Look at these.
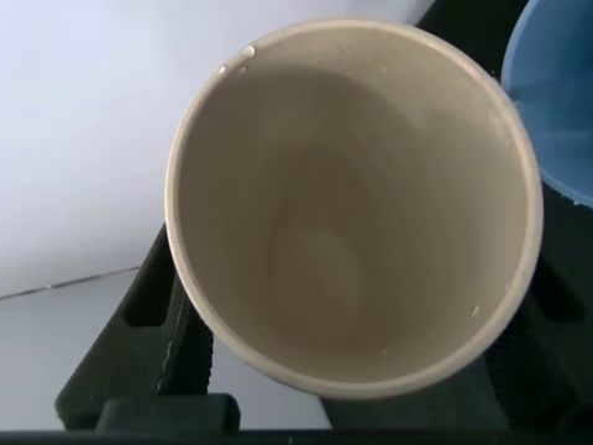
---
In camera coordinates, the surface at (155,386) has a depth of 68 millimeters.
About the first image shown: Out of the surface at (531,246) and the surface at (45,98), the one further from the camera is the surface at (45,98).
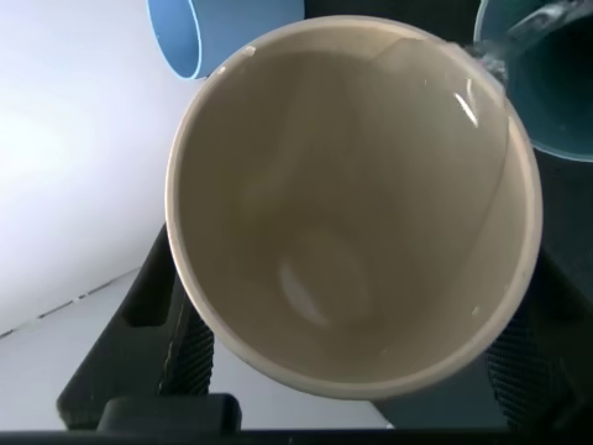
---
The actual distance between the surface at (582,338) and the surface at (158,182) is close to 549 millimeters.
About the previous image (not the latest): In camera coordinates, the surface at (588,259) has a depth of 209 millimeters.
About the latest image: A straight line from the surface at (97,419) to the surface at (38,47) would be 457 millimeters long.
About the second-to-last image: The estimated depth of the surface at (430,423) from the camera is 305 millimeters.
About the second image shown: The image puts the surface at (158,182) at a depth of 559 millimeters.
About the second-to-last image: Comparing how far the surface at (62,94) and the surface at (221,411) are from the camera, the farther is the surface at (62,94).
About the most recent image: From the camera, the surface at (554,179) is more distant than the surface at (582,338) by 144 millimeters.
